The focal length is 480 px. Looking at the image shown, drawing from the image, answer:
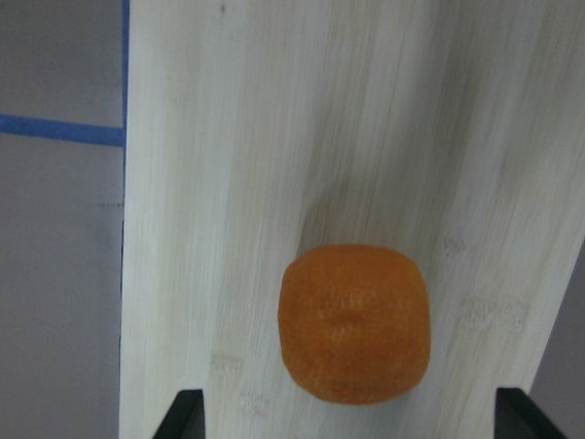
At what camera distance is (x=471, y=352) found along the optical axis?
0.883ft

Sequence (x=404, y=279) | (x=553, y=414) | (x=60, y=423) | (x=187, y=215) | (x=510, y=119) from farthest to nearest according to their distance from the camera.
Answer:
(x=60, y=423)
(x=553, y=414)
(x=187, y=215)
(x=510, y=119)
(x=404, y=279)

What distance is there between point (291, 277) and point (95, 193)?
123 mm

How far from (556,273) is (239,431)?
0.680 ft

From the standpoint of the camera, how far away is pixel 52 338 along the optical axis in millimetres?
293

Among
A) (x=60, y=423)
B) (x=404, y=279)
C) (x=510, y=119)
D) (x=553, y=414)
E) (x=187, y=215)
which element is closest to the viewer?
(x=404, y=279)

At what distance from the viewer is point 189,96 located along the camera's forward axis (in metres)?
0.24

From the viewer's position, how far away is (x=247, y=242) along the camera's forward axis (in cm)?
25.6

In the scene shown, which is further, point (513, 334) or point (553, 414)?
point (553, 414)

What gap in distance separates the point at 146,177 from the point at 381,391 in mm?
156

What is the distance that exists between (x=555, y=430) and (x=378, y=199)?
14.5 centimetres

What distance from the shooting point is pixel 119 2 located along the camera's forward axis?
0.23 metres

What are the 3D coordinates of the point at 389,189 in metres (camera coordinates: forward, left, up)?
(0.242, -0.049, 0.015)

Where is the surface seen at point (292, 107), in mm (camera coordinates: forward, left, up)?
(233, 0, 54)

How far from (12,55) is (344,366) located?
22.0 centimetres

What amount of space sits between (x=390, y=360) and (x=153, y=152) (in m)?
0.15

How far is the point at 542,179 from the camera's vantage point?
0.778 feet

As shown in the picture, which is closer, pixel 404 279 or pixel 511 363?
pixel 404 279

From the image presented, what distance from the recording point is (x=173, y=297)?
26.9 centimetres

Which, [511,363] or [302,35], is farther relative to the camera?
[511,363]

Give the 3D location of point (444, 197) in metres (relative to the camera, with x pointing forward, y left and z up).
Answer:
(0.242, -0.078, 0.011)

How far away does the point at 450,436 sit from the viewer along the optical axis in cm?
28.7

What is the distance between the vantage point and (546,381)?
28.1 centimetres
